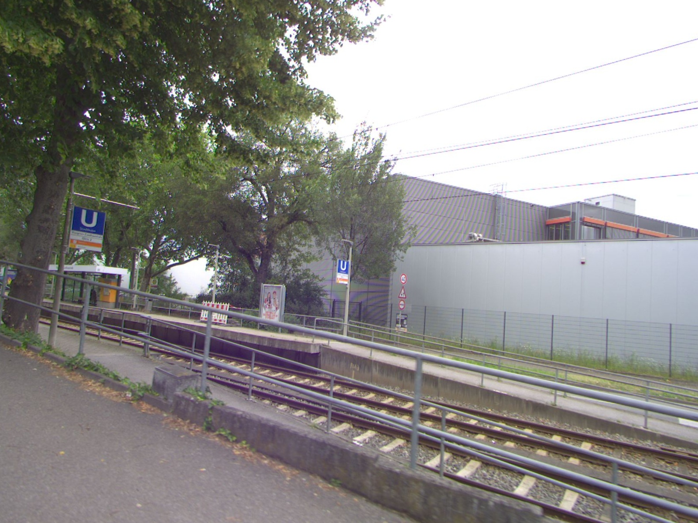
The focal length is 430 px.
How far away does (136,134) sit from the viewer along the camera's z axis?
6815 mm

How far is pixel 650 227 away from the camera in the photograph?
43346 millimetres

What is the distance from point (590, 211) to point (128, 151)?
135 feet

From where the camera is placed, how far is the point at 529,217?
4060 cm

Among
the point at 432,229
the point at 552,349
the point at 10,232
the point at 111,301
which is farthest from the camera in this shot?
the point at 10,232

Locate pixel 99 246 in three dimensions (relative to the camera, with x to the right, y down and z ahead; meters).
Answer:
(-5.82, -0.33, 9.77)

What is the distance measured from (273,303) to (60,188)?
1408 centimetres

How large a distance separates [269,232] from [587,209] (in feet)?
94.8

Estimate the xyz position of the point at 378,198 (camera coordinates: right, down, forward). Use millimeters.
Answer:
(1778, -3776, 26900)

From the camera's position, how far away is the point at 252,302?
1243 inches

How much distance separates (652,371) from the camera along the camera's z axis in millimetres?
21447

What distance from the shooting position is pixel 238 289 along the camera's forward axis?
154ft

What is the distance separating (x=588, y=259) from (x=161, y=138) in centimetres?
2605

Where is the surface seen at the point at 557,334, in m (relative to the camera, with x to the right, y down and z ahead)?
(12.60, 4.30, 26.71)

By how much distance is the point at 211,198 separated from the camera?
1126 inches

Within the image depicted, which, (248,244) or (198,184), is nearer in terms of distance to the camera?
(198,184)

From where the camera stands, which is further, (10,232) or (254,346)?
(10,232)

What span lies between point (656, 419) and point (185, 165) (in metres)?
13.2

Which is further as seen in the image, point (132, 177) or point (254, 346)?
point (132, 177)

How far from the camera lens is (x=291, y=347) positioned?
641 inches

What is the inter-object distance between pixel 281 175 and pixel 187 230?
26.4ft

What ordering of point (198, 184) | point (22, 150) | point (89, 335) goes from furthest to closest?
point (89, 335), point (198, 184), point (22, 150)

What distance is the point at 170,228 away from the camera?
34.7 meters
